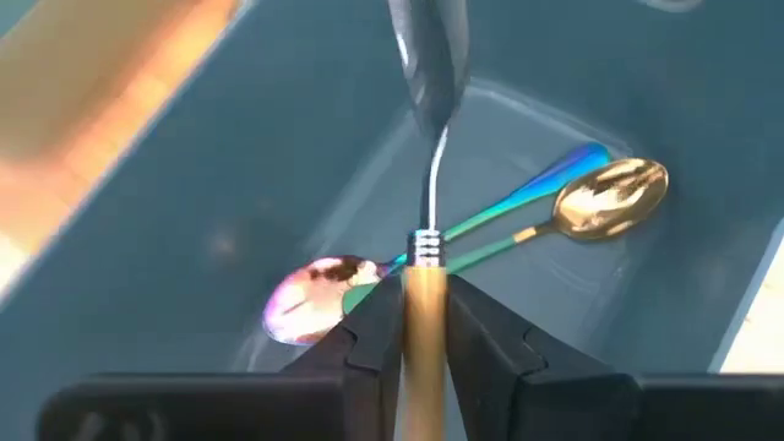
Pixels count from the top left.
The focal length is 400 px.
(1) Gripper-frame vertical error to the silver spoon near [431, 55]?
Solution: 6.0cm up
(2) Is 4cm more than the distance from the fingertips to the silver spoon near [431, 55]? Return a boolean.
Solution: False
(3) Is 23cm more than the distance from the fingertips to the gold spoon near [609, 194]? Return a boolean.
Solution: True
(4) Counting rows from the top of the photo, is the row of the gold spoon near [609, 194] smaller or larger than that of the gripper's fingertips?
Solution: Smaller
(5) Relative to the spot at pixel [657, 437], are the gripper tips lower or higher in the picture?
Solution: Higher
